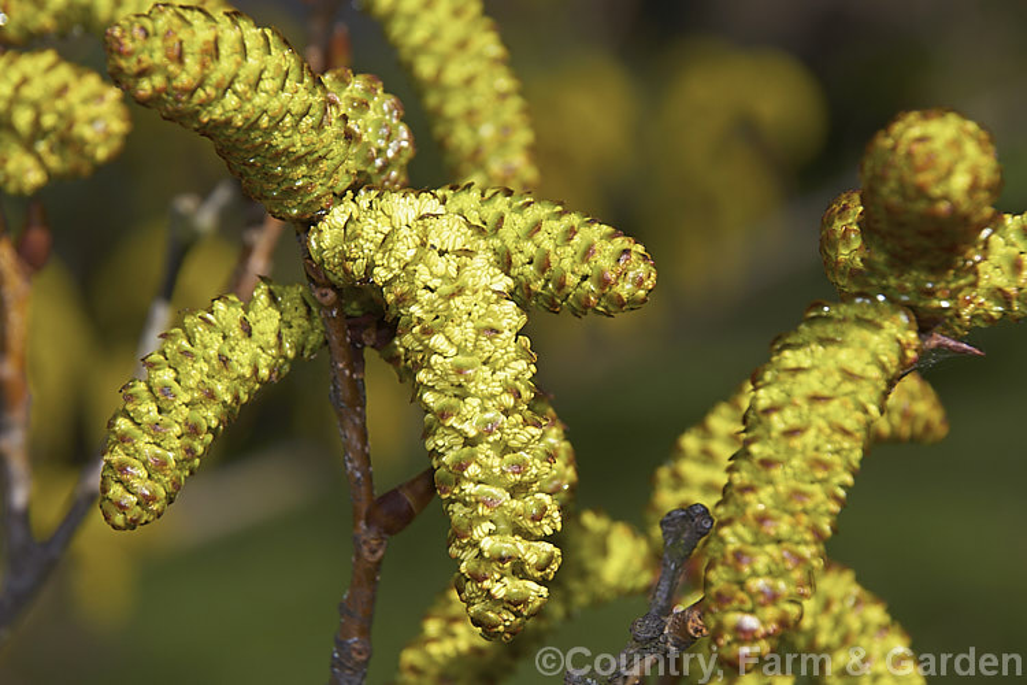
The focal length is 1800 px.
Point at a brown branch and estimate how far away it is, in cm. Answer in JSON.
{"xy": [256, 256], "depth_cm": 26.5}
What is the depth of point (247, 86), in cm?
18.0
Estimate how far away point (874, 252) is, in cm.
18.8
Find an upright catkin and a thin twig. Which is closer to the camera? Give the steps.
Upright catkin: pixel (199, 393), depth ≈ 18.9 cm
Thin twig: pixel (175, 252), depth ≈ 28.5 cm
Comparison: 18.9 < 28.5
Answer: upright catkin
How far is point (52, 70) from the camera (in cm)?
23.1
